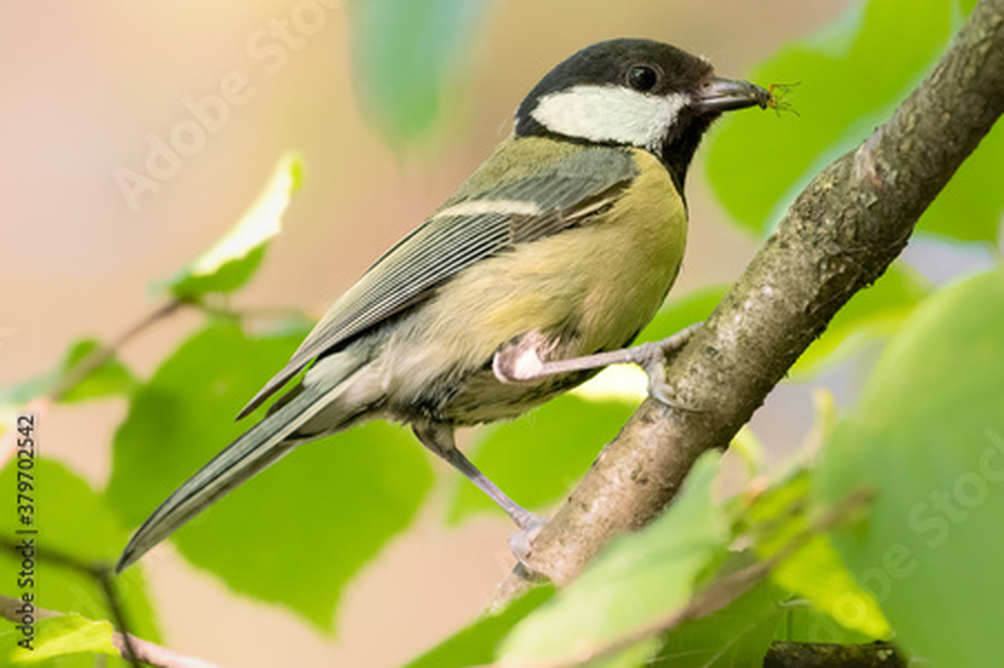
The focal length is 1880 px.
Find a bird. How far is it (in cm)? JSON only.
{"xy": [503, 278], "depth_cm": 29.4}
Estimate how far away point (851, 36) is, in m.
0.199
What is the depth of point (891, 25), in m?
0.201
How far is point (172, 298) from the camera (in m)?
0.212
